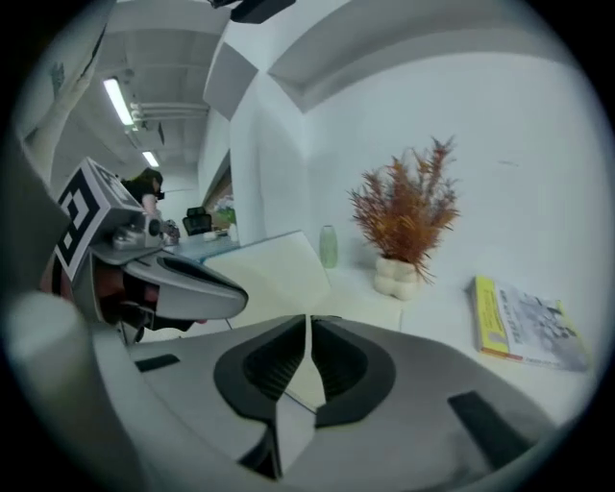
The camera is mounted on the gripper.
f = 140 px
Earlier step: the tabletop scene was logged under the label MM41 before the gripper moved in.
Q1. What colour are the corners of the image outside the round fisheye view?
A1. Black

Q2. Distance between the spot at pixel (x=232, y=122) and the small green bottle at (x=329, y=247) please
Report lengths in meters.
A2. 0.808 m

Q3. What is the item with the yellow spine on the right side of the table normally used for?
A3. Reading

Q4. For the log: distance between the spot at pixel (x=339, y=288) and the spot at pixel (x=410, y=164)? Report lengths in meters.
A4. 0.331 m

Q5. How far back from the lens is the white pot at (x=396, y=279)? Report lengths in meters.
A5. 0.248 m

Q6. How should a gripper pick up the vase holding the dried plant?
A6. Gently, keeping it upright

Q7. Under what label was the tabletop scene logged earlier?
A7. The tabletop scene was logged under the label MM41.

